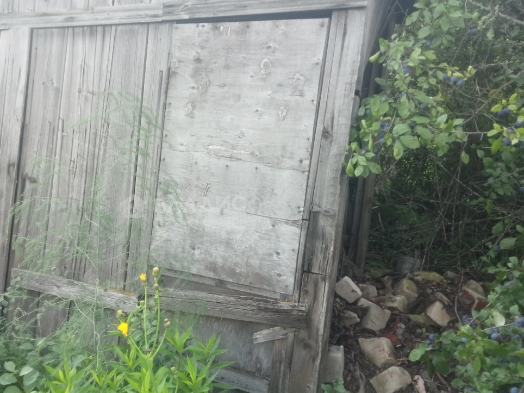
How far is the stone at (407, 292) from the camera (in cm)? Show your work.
Edge pixels: (396, 283), (417, 298)
Actual size: about 14.0 cm
Size in the image = sqrt((417 - 396)^2 + (298 - 283)^2) = 26 px
Focal length: about 550 px
Distance from the camera = focal length * actual size / size in the image = 550 * 14.0 / 26 = 296.2 cm
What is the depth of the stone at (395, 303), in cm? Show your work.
Edge pixels: (384, 304), (407, 304)
Actual size: about 13.6 cm
Size in the image = 407 - 384 = 23 px
Distance from the camera = focal length * actual size / size in the image = 550 * 13.6 / 23 = 325.2 cm
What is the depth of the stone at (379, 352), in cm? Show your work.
Edge pixels: (361, 350), (395, 350)
Actual size: about 16.2 cm
Size in the image = 395 - 361 = 34 px
Distance from the camera = focal length * actual size / size in the image = 550 * 16.2 / 34 = 262.1 cm
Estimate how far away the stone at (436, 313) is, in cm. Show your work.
Edge pixels: (428, 306), (448, 323)
Actual size: about 14.6 cm
Size in the image = sqrt((448 - 428)^2 + (323 - 306)^2) = 26 px
Distance from the camera = focal length * actual size / size in the image = 550 * 14.6 / 26 = 308.8 cm
